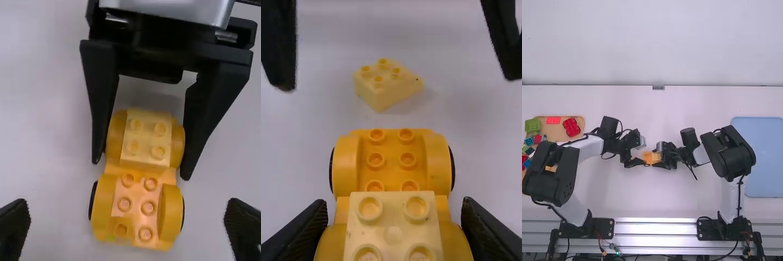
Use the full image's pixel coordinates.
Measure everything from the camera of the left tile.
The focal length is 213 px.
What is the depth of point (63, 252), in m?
0.14
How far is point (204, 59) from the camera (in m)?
0.12
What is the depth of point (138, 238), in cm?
13.1
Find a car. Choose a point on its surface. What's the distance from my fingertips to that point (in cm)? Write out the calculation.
Where the fingertips would meet: at (129, 209), depth ≈ 9.5 cm
Car: at (140, 170), depth ≈ 14.6 cm
Ahead = object depth − fingertip depth = 14.6 − 9.5 = 5.1 cm
Right of the fingertips ≈ 0.8 cm
Down from the fingertips ≈ -0.8 cm
Straight-line distance = √(ahead² + right² + down²) = √(5.1² + 0.8² + (-0.8)²) = 5.2 cm
